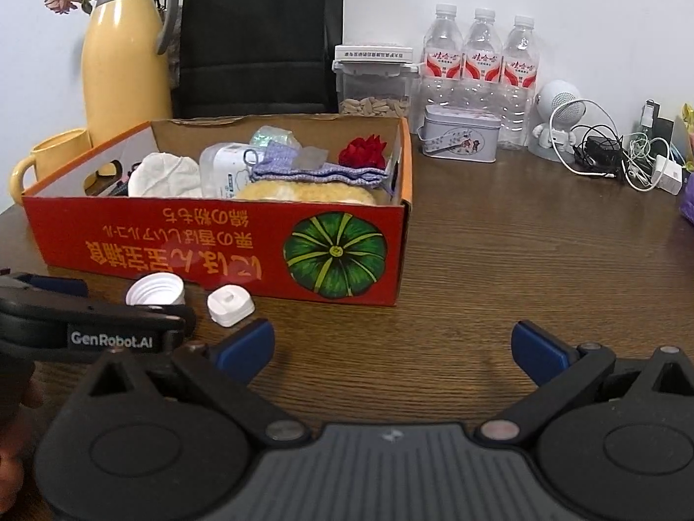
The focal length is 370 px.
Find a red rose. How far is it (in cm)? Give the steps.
Position in the image: (364, 152)
Endpoints: (342, 151), (383, 152)
Size in pixels = √((383 − 342)² + (152 − 151)²) = 41 px
Real size ≈ 4.3 cm
Depth = focal length × real size ÷ size in pixels = 370 × 4.3 ÷ 41 = 38.8 cm
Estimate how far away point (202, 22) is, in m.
0.442
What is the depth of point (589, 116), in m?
0.550
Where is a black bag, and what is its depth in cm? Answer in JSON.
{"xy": [263, 8], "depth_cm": 43.0}
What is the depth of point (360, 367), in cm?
18.4
